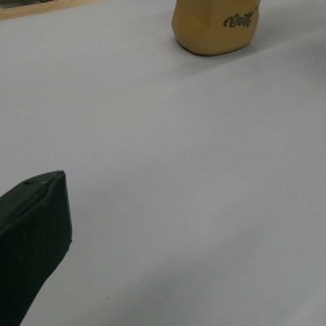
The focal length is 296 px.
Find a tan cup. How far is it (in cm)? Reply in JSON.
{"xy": [216, 25], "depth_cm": 26.2}
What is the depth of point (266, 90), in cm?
25.1
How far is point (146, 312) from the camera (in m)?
0.127
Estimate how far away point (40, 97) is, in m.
0.231
